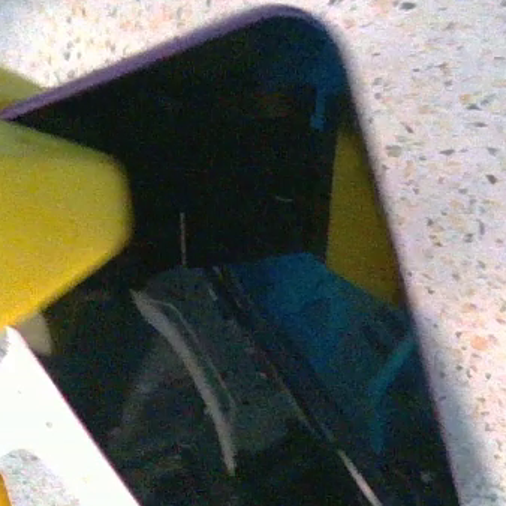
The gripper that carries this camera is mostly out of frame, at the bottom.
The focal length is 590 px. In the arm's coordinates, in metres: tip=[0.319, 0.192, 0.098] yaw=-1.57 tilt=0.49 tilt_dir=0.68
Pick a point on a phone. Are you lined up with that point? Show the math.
Phone: at (240, 363)
Spot straight below the gripper: (357, 373)
Offset right in the image ≈ -0.012 m
Offset up in the image ≈ 0.016 m
Image right, in the arm's axes = (cos(yaw), sin(yaw)) = (cos(-1.57), sin(-1.57)) = (0.001, -1.000)
Image up, in the arm's axes = (-sin(yaw), cos(yaw)) = (1.000, 0.001)
Move = offset right * image right + offset up * image up = -0.012 * (0.001, -1.000) + 0.016 * (1.000, 0.001) = (0.016, 0.012) m
Goal = tip + move = (0.319, 0.192) + (0.016, 0.012) = (0.335, 0.204) m
Length of the move = sqrt(0.016^2 + 0.012^2) = 0.02000 m
Lined up (within 0.02 m)? 0.02000 >= 0.02, so no
